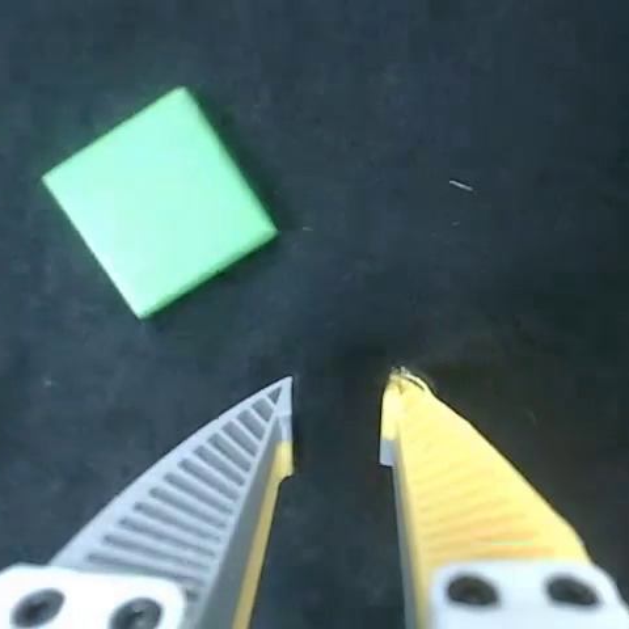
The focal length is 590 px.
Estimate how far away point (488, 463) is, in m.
0.098
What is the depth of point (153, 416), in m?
0.139
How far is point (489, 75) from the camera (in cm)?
13.2
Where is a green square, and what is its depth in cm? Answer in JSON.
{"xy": [159, 199], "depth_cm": 12.1}
